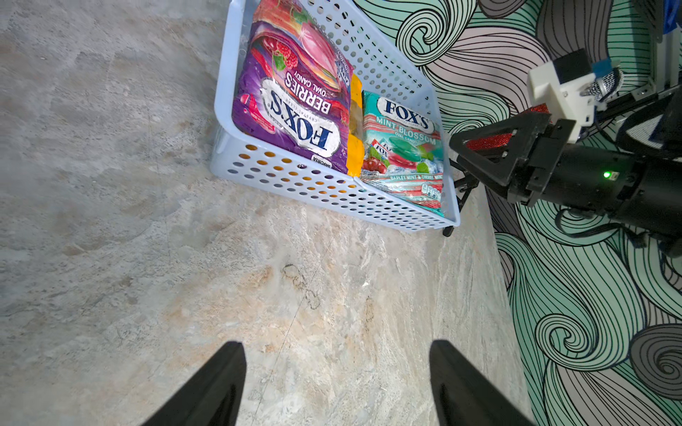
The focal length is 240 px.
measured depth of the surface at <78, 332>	14.9 centimeters
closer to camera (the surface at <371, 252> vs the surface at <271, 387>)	The surface at <271, 387>
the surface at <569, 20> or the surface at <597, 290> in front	The surface at <569, 20>
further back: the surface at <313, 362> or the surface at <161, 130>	The surface at <313, 362>
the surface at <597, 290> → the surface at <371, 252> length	63.7 centimeters
